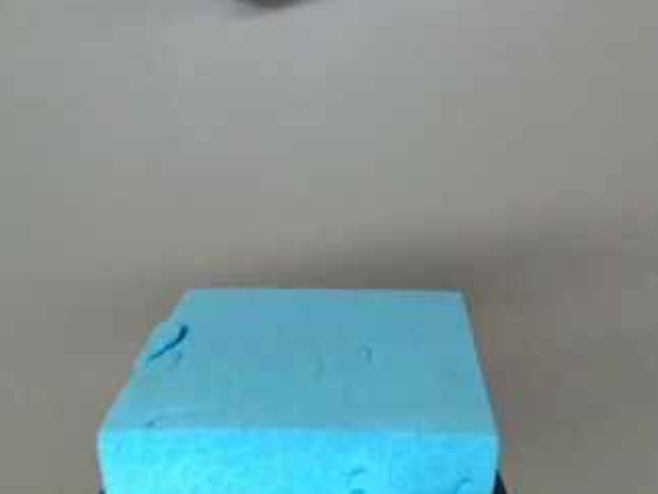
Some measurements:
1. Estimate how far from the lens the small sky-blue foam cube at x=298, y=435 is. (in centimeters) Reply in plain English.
About 12.2 centimeters.
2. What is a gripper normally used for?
Grasping and holding things
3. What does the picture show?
A light blue, foam-like block with a few nicks in it, in front of a plain grey surface.
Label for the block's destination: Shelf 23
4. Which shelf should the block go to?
Shelf 23
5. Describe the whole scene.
A bright blue block with a dented top and a textured front face fills the bottom of the view. Behind it is a plain greyish surface with soft shadows. A sliver of something dark is just visible at the top edge.
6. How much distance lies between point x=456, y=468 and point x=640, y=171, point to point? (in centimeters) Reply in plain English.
Around 27.3 centimeters.
